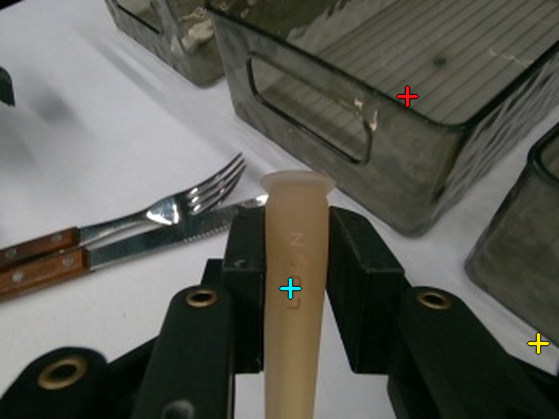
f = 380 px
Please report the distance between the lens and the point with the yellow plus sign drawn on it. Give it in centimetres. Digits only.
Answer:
16
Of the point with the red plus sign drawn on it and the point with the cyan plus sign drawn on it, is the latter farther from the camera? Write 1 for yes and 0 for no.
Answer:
0
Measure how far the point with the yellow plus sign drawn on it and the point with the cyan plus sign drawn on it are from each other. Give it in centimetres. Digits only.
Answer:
14
